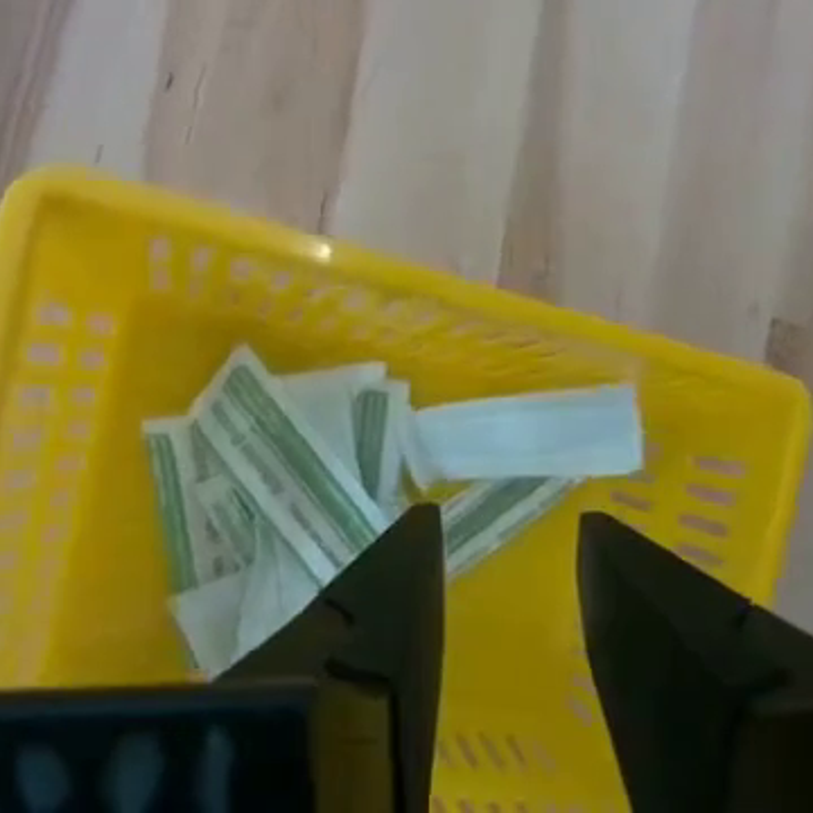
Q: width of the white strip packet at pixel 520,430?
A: 2.0 centimeters
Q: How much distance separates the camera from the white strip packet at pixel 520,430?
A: 16.5 centimeters
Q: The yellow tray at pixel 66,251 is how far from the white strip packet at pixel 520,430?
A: 9.6 centimeters
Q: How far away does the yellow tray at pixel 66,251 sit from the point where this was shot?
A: 11.4 centimeters
